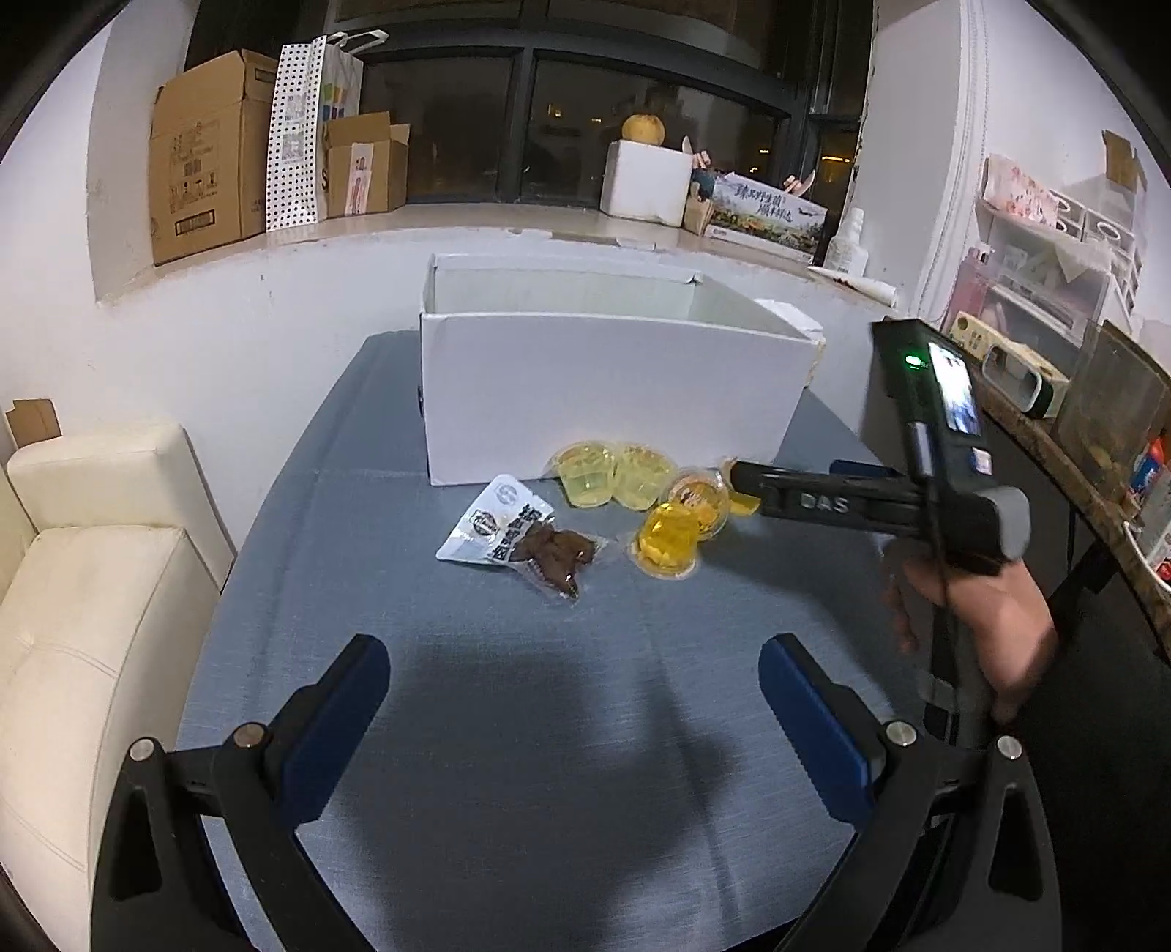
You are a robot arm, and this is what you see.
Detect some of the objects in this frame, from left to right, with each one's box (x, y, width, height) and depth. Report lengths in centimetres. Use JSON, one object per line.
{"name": "white box", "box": [421, 255, 396, 230], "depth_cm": 25.1}
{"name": "brown snack package", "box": [509, 522, 87, 76], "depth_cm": 24.7}
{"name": "yellow jelly cup", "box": [553, 442, 63, 66], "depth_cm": 29.3}
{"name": "white box", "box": [600, 140, 92, 87], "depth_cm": 75.3}
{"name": "white plastic bottle", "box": [823, 207, 46, 70], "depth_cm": 71.9}

